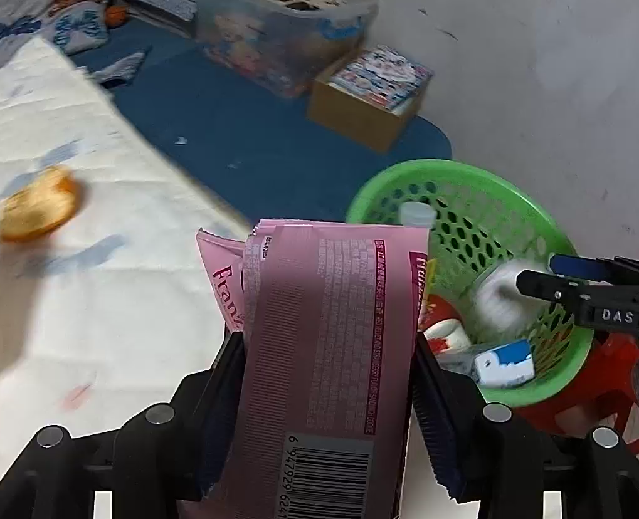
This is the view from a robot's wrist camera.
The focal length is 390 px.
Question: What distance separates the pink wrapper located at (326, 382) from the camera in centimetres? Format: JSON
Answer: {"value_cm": 9.9}

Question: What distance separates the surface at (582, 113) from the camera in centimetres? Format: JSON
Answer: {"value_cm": 67.9}

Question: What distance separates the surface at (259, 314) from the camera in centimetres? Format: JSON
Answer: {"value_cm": 10.1}

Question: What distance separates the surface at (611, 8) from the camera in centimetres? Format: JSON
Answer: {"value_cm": 48.8}

